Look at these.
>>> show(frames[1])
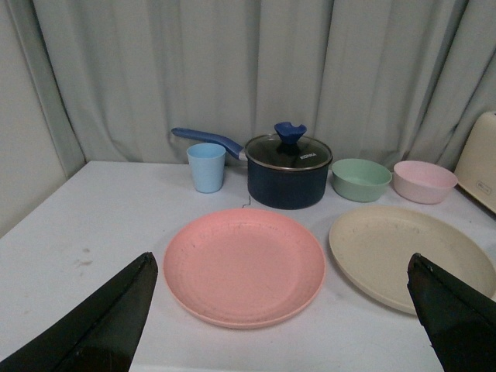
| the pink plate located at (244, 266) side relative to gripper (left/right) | left |
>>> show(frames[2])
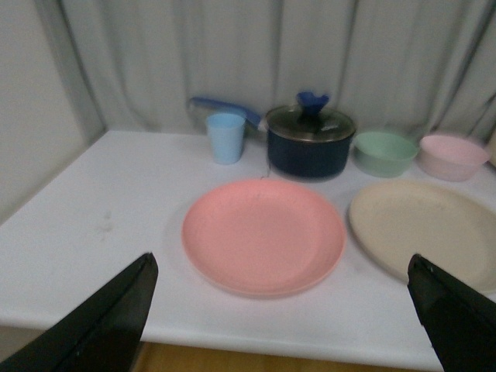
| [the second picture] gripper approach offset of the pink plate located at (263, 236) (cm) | 28.6 |
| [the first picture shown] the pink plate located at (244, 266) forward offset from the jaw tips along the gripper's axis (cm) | 26.3 |
